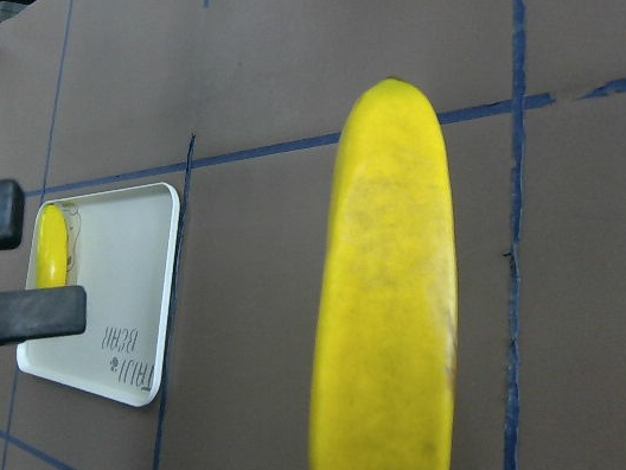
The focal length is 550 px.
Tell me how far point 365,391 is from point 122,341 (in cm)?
62.4

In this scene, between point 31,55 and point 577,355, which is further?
point 31,55

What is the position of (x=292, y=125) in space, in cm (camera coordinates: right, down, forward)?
(-2.1, -11.2, 55.7)

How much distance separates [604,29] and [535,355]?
22.8 centimetres

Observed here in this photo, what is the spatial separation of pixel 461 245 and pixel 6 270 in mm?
865

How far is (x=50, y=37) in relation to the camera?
101.3cm

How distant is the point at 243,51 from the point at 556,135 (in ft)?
1.242

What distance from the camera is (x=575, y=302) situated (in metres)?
0.357

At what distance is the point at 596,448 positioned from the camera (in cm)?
33.7

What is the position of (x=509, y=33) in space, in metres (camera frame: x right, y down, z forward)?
(0.150, -0.154, 0.416)

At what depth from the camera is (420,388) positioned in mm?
132

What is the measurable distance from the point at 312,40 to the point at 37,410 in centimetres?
66.6

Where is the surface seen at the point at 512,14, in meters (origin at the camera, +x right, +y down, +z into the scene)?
(0.153, -0.169, 0.416)

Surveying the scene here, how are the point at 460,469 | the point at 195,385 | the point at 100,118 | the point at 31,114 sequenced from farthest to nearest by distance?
1. the point at 31,114
2. the point at 100,118
3. the point at 195,385
4. the point at 460,469

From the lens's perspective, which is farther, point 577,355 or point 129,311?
point 129,311

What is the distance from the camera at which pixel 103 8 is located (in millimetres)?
886

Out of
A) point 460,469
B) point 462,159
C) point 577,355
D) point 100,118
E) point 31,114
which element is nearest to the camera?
point 577,355

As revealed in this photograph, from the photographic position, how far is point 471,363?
39.7 centimetres

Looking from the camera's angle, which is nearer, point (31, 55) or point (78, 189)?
point (78, 189)

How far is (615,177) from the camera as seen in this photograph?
1.155 feet

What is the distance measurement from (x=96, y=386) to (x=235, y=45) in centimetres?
46.5

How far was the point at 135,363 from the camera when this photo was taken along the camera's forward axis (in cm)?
67.0

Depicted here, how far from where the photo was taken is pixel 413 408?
131 millimetres
